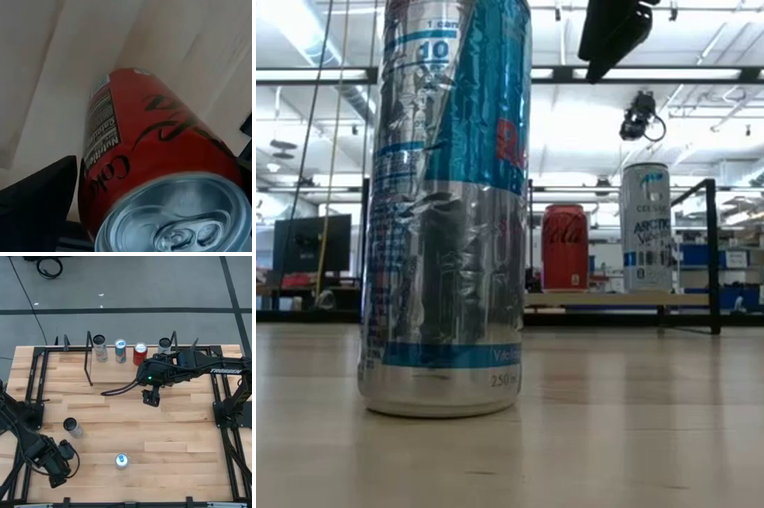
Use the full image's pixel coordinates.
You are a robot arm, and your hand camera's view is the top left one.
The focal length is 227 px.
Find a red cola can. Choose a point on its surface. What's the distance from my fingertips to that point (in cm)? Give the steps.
Where the fingertips would meet: pixel (156, 168), depth: about 11.0 cm
Red cola can: pixel (154, 161), depth: about 7.2 cm
Forward = object depth - fingertip depth = 7.2 - 11.0 = -3.8 cm
Right of the fingertips: about -0.4 cm
Down from the fingertips: about -0.9 cm
Total distance = sqrt(forward^2 + right^2 + down^2) = sqrt((-3.8)^2 + (-0.4)^2 + (-0.9)^2) = 3.9 cm
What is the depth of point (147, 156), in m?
0.074
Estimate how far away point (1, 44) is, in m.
0.151
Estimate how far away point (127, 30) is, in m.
0.162
